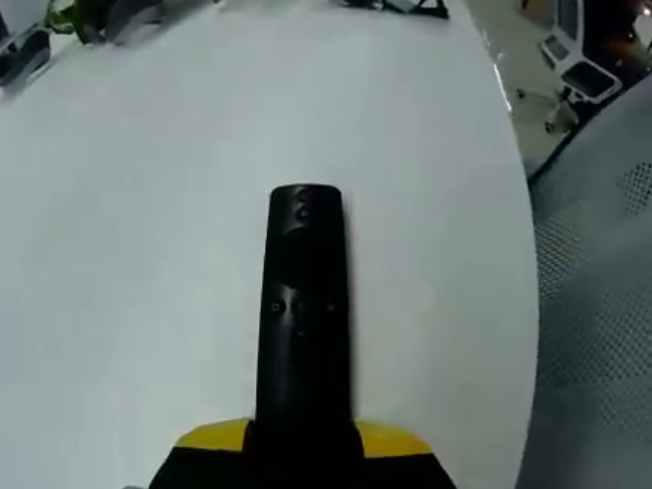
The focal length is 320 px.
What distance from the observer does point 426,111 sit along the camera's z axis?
0.220 metres

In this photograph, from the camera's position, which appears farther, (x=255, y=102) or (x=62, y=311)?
(x=255, y=102)

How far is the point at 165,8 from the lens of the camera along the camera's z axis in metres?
0.399

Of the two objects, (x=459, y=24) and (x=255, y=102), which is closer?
(x=255, y=102)

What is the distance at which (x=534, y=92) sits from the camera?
6.014 ft

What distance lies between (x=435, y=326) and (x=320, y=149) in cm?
12.4

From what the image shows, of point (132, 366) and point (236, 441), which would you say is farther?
point (132, 366)

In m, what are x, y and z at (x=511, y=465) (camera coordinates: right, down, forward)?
(0.090, 0.101, 0.102)

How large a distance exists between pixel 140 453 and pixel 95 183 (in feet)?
0.588

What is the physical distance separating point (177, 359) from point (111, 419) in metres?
0.049

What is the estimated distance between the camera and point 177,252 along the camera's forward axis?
0.502ft

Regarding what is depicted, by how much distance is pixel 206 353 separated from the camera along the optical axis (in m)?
0.128

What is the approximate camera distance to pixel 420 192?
17.8 centimetres

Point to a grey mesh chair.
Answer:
(649,329)

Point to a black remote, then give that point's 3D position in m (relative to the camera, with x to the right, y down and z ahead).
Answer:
(303, 329), at (-0.008, 0.031, 0.112)

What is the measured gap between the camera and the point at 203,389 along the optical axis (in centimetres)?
12.0

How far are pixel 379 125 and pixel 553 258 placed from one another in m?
0.145

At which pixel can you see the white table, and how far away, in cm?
(110, 254), 15.1 cm

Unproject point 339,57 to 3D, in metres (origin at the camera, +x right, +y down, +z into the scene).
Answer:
(0.015, -0.175, 0.260)

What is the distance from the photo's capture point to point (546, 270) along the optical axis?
15.9 centimetres
